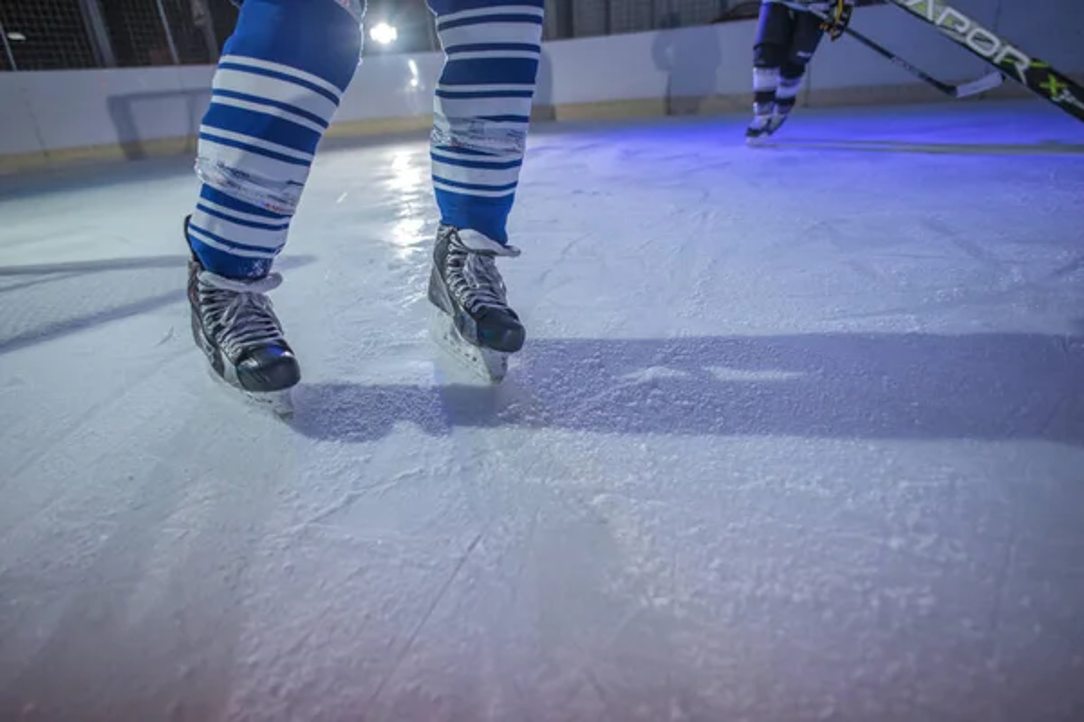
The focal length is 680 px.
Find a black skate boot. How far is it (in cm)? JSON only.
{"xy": [242, 334], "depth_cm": 88.6}
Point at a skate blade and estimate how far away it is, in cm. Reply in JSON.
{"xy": [261, 399], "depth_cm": 89.5}
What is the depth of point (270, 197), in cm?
83.9
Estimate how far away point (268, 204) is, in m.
0.84
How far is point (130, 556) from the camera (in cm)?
67.9
